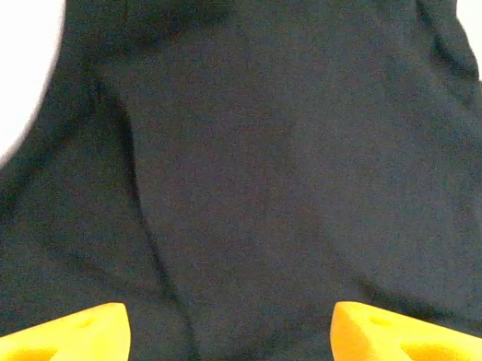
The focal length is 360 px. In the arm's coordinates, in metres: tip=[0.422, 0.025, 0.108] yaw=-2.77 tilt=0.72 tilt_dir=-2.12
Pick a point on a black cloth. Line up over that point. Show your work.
Black cloth: at (262, 145)
Going straight down, the gripper lands at: (120, 257)
Gap right in the picture ≈ 0.082 m
Gap up in the picture ≈ 0.054 m
Picture right, in the arm's axes = (cos(yaw), sin(yaw)) = (cos(-2.77), sin(-2.77)) = (-0.932, -0.363)
Picture up, in the arm's axes = (-sin(yaw), cos(yaw)) = (0.363, -0.932)
Move = gap right × picture right + gap up × picture up = 0.082 × (-0.932, -0.363) + 0.054 × (0.363, -0.932) = (-0.057, -0.080) m
New position = tip + move = (0.422, 0.025) + (-0.057, -0.080) = (0.365, -0.055) m
Distance to move = √((-0.057)² + (-0.080)²) = 0.098 m
Lined up before the move (within 0.02 m)? 0.098 ≥ 0.02, so no
